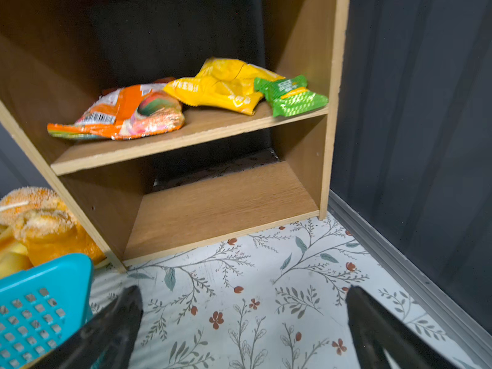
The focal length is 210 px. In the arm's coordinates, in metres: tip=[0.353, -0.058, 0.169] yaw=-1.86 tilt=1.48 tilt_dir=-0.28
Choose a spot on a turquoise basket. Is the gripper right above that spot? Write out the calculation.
Turquoise basket: at (23, 313)
Where the gripper would land: below the image
Gap right in the image ~ -0.222 m
Gap up in the image ~ 0.052 m
Image right, in the arm's axes = (cos(yaw), sin(yaw)) = (cos(-1.86), sin(-1.86)) = (-0.285, -0.958)
Image up, in the arm's axes = (-sin(yaw), cos(yaw)) = (0.958, -0.285)
Move = gap right * image right + gap up * image up = -0.222 * (-0.285, -0.958) + 0.052 * (0.958, -0.285) = (0.113, 0.198) m
Target = tip + move = (0.353, -0.058) + (0.113, 0.198) = (0.466, 0.140) m
Distance to move = sqrt(0.113**2 + 0.198**2) = 0.228 m
Lined up (within 0.02 m)? 0.228 >= 0.02, so no
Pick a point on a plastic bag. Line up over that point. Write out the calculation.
Plastic bag: at (138, 112)
Where the gripper would land: below the image
Gap right in the image ~ -0.119 m
Gap up in the image ~ 0.195 m
Image right, in the arm's axes = (cos(yaw), sin(yaw)) = (cos(-1.86), sin(-1.86)) = (-0.285, -0.958)
Image up, in the arm's axes = (-sin(yaw), cos(yaw)) = (0.958, -0.285)
Move = gap right * image right + gap up * image up = -0.119 * (-0.285, -0.958) + 0.195 * (0.958, -0.285) = (0.221, 0.058) m
Target = tip + move = (0.353, -0.058) + (0.221, 0.058) = (0.574, 0.000) m
Distance to move = sqrt(0.221**2 + 0.058**2) = 0.228 m
Lined up before moving (within 0.02 m)? 0.228 >= 0.02, so no
